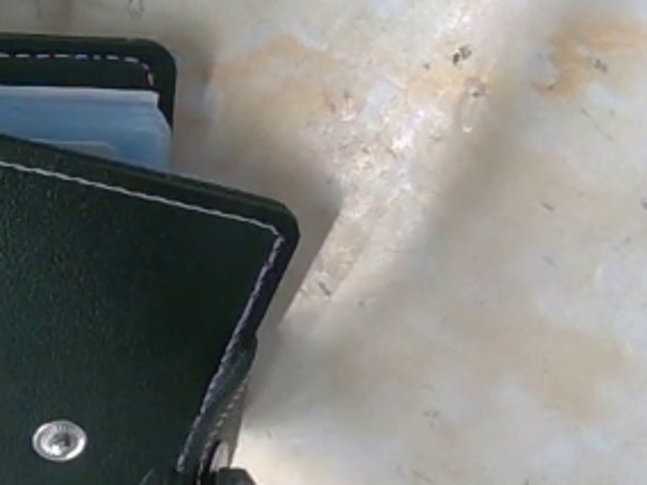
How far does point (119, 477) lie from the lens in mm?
162

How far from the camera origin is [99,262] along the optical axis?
145 millimetres

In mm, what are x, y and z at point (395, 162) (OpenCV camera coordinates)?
(11, -12, 161)

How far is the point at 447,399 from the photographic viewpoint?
16.7cm

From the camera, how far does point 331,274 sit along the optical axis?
0.17 metres

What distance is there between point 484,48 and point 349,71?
0.02 meters

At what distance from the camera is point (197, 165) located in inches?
6.67

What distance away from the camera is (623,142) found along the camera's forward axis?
0.500ft

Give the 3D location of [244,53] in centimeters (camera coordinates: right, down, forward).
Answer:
(-1.3, -3.0, 16.3)

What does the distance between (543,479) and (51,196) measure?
92 millimetres

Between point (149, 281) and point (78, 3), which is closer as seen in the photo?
point (149, 281)

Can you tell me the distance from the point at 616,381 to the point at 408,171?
0.153 ft

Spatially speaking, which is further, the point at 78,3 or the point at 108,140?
the point at 78,3

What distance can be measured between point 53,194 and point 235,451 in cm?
6.4

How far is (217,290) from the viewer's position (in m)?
0.15

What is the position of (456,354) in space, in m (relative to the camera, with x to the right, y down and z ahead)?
(0.022, 0.019, 0.165)

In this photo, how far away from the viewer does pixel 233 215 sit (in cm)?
14.8

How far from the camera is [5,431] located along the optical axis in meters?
0.15

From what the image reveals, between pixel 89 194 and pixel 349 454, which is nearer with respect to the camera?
pixel 89 194

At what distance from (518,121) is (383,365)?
4.5 cm
